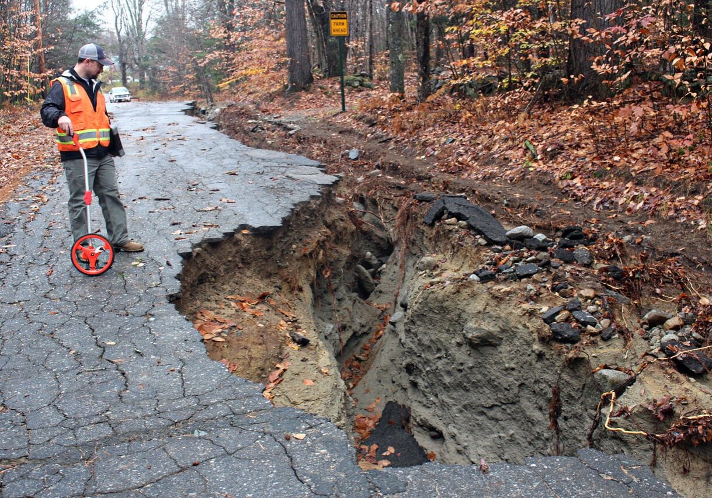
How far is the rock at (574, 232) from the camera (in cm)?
612.9
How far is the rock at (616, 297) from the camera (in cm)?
492.6
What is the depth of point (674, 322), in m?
4.500
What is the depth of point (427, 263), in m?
6.730
